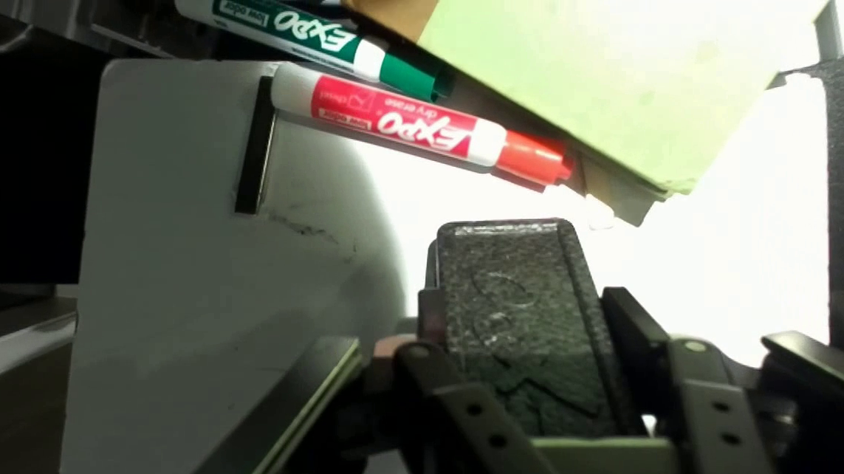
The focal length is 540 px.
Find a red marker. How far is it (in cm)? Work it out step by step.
Location: (316, 94)
Edge pixels: (273, 82), (571, 169)
Size in pixels = sqrt((571 - 273)**2 + (169 - 82)**2) = 310 px
Actual size ~ 12.1 cm
Depth = focal length * actual size / size in pixels = 540 * 12.1 / 310 = 21.1 cm
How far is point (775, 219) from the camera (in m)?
0.206
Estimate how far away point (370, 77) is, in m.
0.208
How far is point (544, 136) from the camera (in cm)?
20.5
